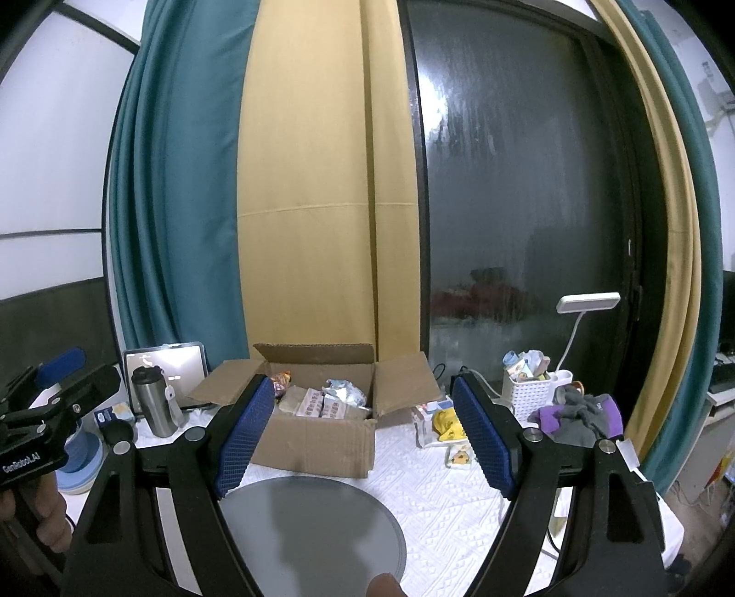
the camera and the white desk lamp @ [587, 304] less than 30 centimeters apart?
No
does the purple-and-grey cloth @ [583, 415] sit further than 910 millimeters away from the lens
No
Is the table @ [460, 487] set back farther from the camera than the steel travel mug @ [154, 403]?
No
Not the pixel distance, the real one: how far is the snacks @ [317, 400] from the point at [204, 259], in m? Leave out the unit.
0.445
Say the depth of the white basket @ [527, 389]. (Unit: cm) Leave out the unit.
50.0
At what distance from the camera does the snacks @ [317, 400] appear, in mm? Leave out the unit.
575
